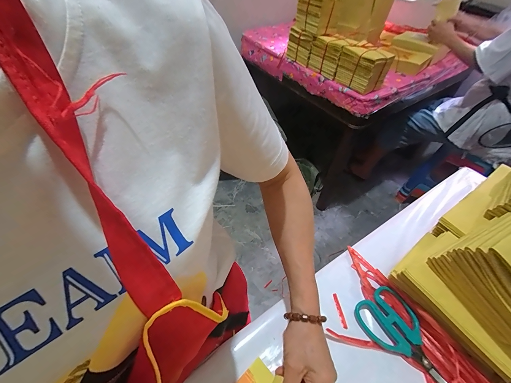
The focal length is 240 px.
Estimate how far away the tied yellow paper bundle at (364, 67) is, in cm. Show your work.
Endpoints: (340, 56), (386, 75)
Physical size: about 20.5 cm
Size in the image = sqrt((386 - 340)^2 + (75 - 56)^2) = 50 px
Distance = focal length * physical size / size in the image = 240 * 20.5 / 50 = 98.4 cm
